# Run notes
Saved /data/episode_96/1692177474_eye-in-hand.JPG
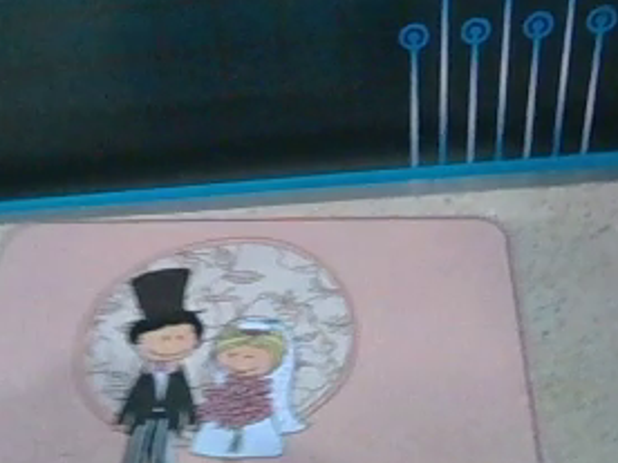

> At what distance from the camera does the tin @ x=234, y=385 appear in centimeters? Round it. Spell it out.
Thirty-four centimetres.
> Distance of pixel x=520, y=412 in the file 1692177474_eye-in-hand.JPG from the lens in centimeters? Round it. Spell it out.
Thirty-three centimetres.
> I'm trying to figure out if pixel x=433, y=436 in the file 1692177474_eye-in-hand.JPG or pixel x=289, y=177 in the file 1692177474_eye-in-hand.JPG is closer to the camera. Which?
Pixel x=433, y=436 in the file 1692177474_eye-in-hand.JPG.
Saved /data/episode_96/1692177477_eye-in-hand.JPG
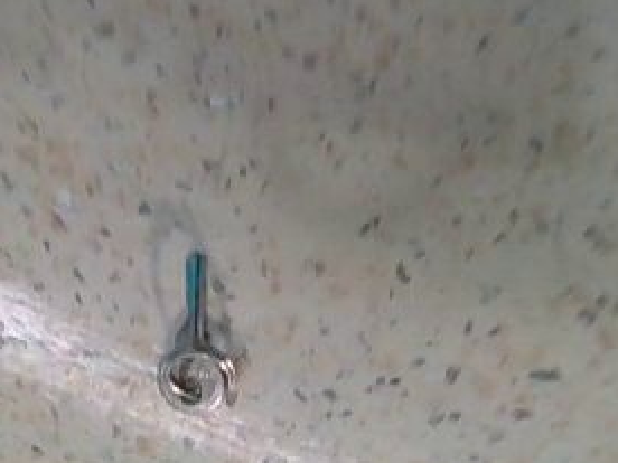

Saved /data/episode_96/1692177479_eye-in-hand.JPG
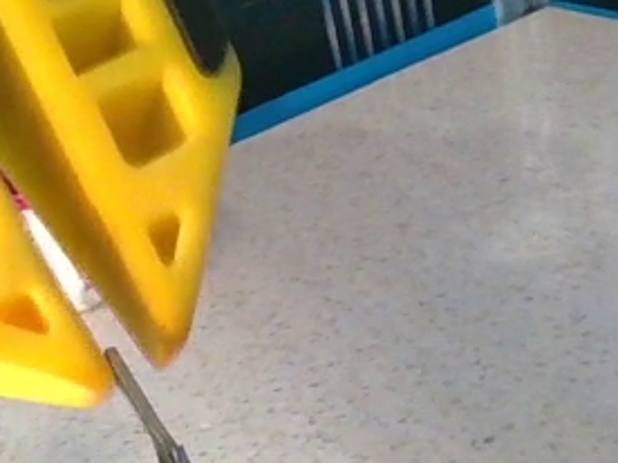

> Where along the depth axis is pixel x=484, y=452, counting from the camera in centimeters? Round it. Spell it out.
Forty centimetres.
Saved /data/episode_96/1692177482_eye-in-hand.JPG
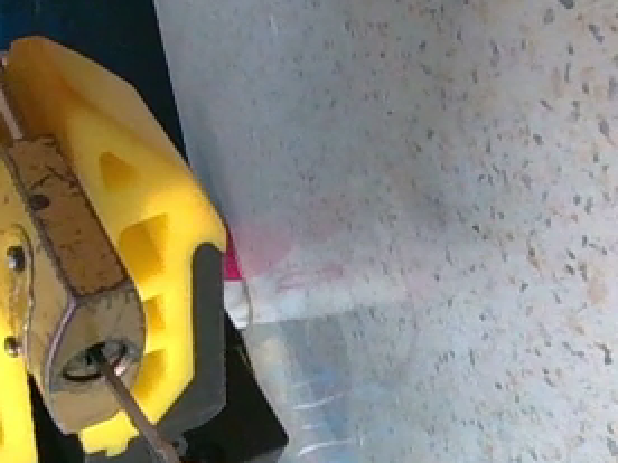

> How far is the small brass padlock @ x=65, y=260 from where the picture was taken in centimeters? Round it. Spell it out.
Ten centimetres.
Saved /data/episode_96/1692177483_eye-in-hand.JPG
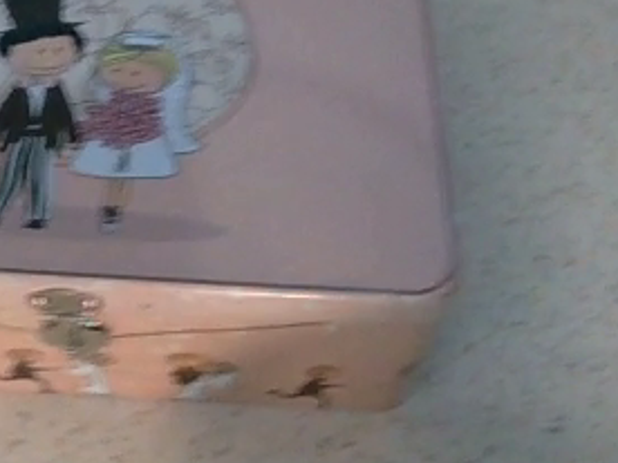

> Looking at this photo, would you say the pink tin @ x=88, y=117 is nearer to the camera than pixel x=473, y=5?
Yes.
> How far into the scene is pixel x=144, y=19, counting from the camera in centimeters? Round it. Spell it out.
Thirty-three centimetres.
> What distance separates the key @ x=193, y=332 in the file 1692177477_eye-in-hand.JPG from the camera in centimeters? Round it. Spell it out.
Nineteen centimetres.
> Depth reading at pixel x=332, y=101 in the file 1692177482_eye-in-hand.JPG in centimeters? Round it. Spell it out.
Twenty-eight centimetres.
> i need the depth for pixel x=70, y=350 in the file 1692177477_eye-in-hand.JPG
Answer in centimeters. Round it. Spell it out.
Nineteen centimetres.
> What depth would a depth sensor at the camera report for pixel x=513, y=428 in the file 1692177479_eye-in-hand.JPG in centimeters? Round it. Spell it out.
Forty-one centimetres.
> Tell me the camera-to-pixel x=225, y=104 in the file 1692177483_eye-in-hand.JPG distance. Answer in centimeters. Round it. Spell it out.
Thirty-one centimetres.
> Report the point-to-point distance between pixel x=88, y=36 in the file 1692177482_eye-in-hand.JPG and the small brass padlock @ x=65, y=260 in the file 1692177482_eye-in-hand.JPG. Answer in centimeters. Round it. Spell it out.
Sixty-five centimetres.
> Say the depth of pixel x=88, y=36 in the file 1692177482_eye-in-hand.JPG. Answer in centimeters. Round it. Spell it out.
Seventy-one centimetres.
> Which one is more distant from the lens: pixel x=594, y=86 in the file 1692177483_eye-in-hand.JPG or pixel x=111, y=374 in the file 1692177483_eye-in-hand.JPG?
Pixel x=594, y=86 in the file 1692177483_eye-in-hand.JPG.
